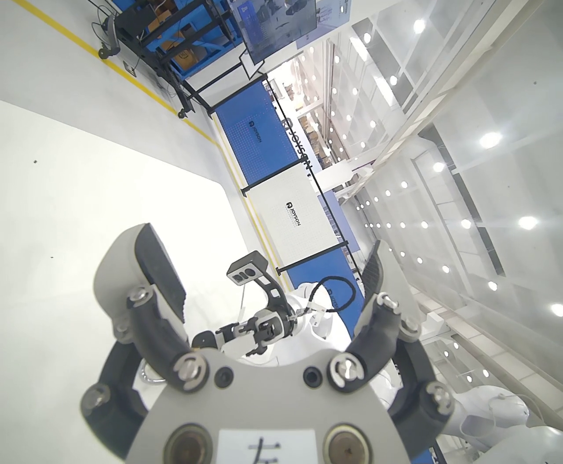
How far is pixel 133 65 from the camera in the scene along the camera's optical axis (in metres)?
1.85

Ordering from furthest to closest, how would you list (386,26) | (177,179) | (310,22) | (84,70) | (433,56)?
(386,26) > (433,56) > (310,22) > (84,70) > (177,179)

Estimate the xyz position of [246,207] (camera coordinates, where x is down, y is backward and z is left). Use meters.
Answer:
(-0.412, -3.428, 0.423)

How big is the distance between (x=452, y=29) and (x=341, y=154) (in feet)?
13.05

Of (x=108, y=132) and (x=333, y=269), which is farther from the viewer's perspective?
(x=333, y=269)

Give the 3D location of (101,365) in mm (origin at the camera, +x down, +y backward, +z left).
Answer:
(153, -225, 196)

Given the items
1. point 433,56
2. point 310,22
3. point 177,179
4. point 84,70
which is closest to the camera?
point 177,179

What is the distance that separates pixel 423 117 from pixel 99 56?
5405mm

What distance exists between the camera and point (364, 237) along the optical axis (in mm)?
7296

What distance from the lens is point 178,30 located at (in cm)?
205.0

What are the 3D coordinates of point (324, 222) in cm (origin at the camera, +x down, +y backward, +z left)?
(-14.2, -312.9, -77.0)

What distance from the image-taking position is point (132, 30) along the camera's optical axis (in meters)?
1.69

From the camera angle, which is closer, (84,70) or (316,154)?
(84,70)

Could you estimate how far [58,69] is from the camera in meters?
1.09

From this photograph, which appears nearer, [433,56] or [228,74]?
[228,74]

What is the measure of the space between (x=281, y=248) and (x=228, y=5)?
112.87 inches

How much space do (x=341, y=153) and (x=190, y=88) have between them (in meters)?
5.13

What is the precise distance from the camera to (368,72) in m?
4.60

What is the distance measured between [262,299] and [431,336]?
6.61 m

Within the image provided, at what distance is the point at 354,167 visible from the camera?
5.91m

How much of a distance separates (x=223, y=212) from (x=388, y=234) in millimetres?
7681

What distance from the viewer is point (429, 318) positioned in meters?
5.26

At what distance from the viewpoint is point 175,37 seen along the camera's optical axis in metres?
2.16
